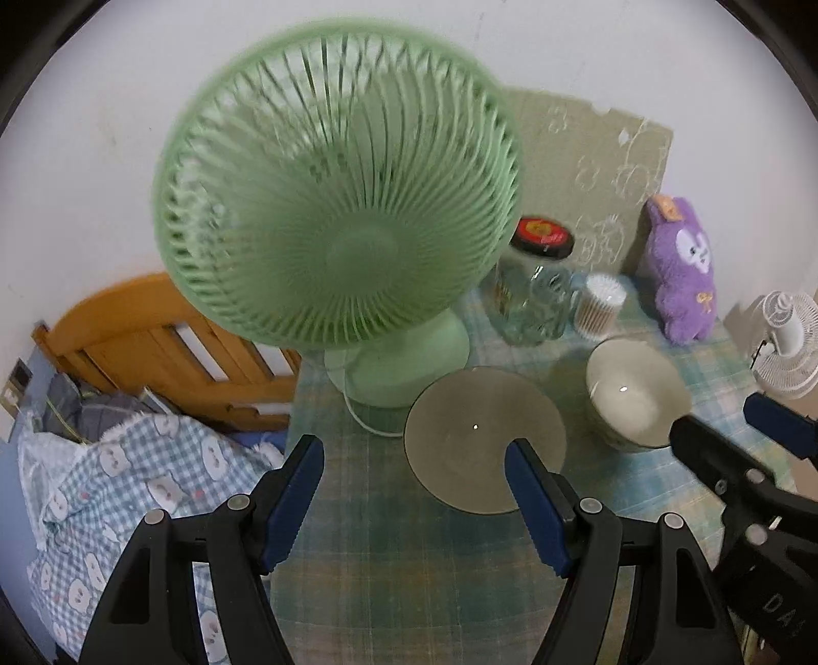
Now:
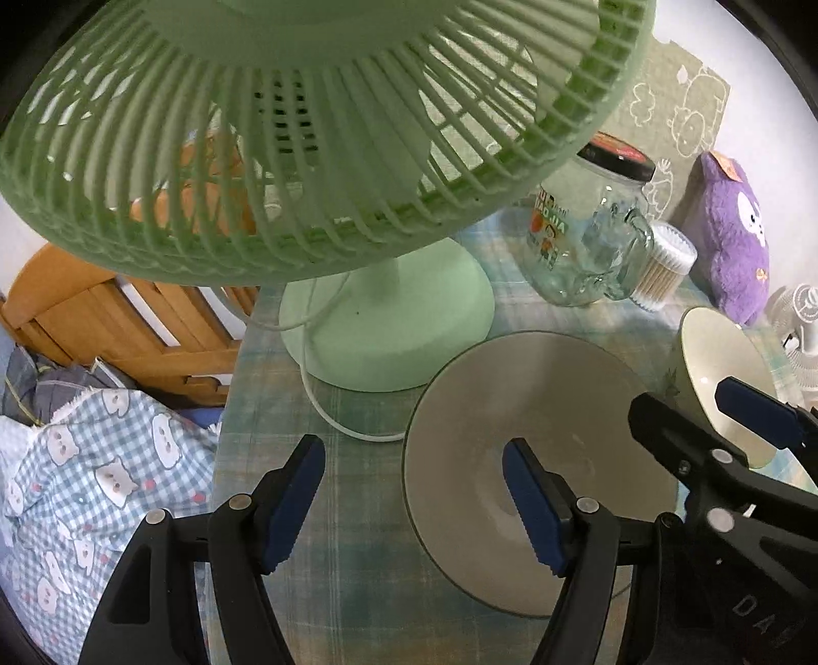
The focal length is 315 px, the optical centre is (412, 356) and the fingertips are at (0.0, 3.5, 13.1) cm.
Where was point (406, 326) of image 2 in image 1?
[410, 366]
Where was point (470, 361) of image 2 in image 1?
[440, 385]
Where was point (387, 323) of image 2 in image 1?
[397, 365]
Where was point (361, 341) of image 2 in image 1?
[381, 377]
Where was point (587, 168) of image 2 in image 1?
[519, 255]
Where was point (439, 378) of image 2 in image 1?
[423, 395]
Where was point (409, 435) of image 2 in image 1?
[405, 434]
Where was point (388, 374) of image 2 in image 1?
[400, 396]
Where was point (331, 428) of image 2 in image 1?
[363, 430]
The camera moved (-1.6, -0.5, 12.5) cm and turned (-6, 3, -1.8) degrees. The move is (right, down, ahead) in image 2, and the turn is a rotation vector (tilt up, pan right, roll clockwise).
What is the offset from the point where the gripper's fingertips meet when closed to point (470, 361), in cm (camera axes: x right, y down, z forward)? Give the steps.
Same point in image 1: (440, 385)
Lens distortion: small
Without the rotation = (440, 385) rotated by (6, -3, 1.8) degrees = (423, 352)
Parallax in x = 423 − 470 = -47 px
Pixels from centre = 423 − 412 = 11 px
Depth = (focal length × move right − pixels from centre × move ahead) ÷ parallax = (315 × (-1.6) − 11 × 12.5) ÷ (-47) = (-504 − 137.5) ÷ (-47) = -641.5 ÷ (-47) = 13.6 cm
Right of the camera = (x − centre x) × depth ÷ focal length = (470 − 412) × 13.6 ÷ 315 = 2.5 cm
Down from the camera = (y − centre y) × depth ÷ focal length = (361 − 356) × 13.6 ÷ 315 = 0.2 cm
From the fingertips = (right, down, depth) − fingertips = (2.5, 0.2, 13.6) − (0.0, 3.5, 13.1) = (2.5, -3.3, 0.5) cm
If I closed now, would that point be between the fingertips? no
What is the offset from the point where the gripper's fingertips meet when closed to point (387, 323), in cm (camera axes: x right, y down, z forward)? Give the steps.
Same point in image 1: (397, 365)
Lens distortion: small
Without the rotation = (397, 365) rotated by (6, -3, 1.8) degrees = (381, 331)
Parallax in y = 331 − 323 = 8 px, too small to triangulate
Estimated depth ≈ 20.9 cm
Right of the camera = (x − centre x) × depth ÷ focal length = (387 − 412) × 20.9 ÷ 315 = -1.7 cm
Down from the camera = (y − centre y) × depth ÷ focal length = (323 − 356) × 20.9 ÷ 315 = -2.2 cm
From the fingertips = (right, down, depth) − fingertips = (-1.7, -2.2, 20.9) − (0.0, 3.5, 13.1) = (-1.7, -5.7, 7.8) cm
If I closed now, would that point be between the fingertips? no
